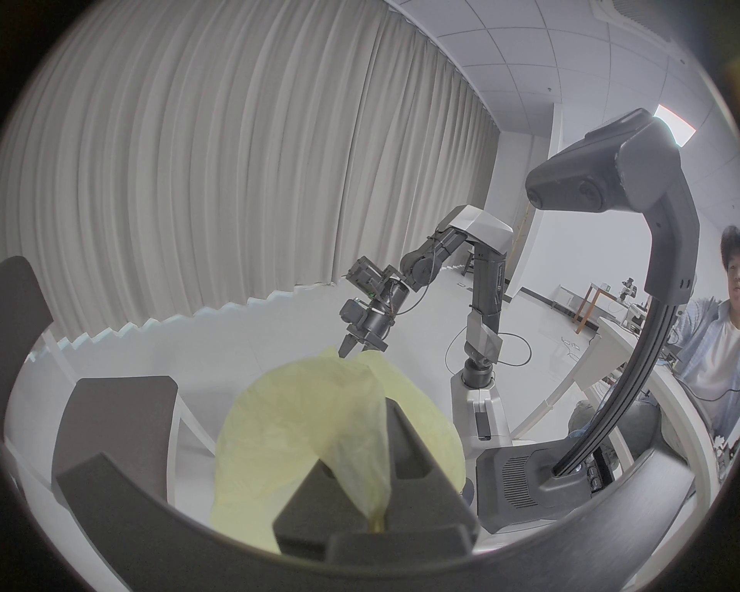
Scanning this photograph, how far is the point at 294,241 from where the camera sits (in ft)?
4.628

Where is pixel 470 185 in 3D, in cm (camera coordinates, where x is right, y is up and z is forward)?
(154.1, 174.8, 264.6)

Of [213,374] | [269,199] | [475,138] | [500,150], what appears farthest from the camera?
[500,150]

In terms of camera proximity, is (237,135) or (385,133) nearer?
(237,135)

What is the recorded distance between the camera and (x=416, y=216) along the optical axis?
2.193 metres

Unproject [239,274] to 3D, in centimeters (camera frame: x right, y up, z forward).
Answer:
(-90.9, 16.0, 123.1)

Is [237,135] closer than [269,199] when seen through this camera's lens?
Yes

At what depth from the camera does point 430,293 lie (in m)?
2.193

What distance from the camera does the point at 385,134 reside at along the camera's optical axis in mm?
1485

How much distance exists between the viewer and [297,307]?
1495 millimetres

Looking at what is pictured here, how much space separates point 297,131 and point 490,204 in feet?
11.637

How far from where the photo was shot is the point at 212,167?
0.848 metres

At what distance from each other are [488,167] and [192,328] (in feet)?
14.638

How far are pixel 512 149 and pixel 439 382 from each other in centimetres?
418.5

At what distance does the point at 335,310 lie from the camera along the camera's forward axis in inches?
61.84

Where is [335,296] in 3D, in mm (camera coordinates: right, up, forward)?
(-308, 12, 1765)

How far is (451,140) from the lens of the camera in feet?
6.582

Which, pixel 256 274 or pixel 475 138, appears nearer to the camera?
pixel 256 274

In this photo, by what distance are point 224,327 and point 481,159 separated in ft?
13.075

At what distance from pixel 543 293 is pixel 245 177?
4434 millimetres

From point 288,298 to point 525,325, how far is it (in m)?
2.531

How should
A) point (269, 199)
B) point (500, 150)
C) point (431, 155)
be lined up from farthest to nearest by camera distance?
point (500, 150) > point (431, 155) > point (269, 199)

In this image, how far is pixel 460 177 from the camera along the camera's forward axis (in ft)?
7.988
